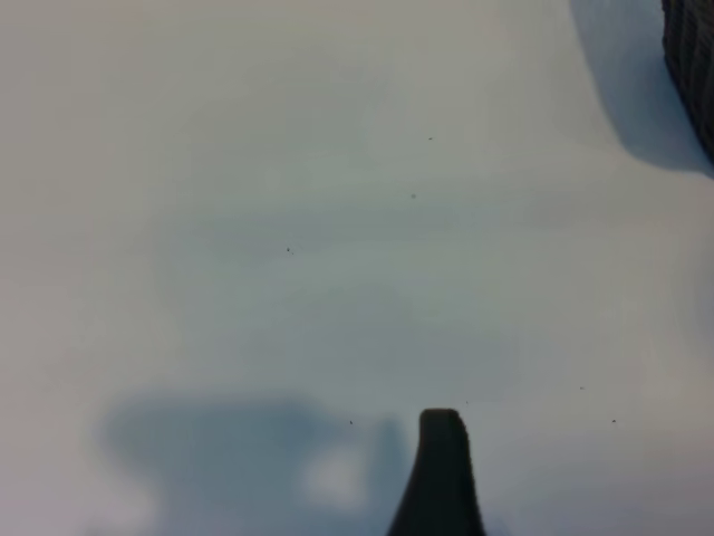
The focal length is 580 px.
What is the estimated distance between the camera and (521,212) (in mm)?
361

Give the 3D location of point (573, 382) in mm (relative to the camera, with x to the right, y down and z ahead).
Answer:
(112, 69, 308)

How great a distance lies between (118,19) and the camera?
1.515 feet

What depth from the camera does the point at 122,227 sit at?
366 mm

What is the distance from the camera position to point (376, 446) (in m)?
0.295

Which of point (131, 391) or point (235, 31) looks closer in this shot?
point (131, 391)

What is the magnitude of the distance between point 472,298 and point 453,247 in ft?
0.116

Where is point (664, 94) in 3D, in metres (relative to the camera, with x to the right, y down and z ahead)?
(0.209, -0.110, 0.404)

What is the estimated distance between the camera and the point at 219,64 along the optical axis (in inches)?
17.08

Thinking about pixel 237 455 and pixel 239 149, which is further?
pixel 239 149

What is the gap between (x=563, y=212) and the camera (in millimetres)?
360

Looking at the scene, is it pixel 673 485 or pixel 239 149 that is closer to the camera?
pixel 673 485

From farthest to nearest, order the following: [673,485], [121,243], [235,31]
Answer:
[235,31] → [121,243] → [673,485]

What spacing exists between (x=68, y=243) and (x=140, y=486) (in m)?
0.158

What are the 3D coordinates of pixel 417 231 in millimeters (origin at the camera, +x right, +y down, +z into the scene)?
(33, -13, 356)

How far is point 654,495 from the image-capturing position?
0.280m

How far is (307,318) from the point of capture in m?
0.331

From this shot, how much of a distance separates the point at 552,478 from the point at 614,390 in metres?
0.058

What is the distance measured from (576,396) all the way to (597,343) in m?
0.034

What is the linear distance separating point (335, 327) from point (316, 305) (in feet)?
0.059

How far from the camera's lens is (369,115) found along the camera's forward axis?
15.89 inches

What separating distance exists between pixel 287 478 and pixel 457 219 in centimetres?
17.9

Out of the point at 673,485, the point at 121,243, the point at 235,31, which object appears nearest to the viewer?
the point at 673,485
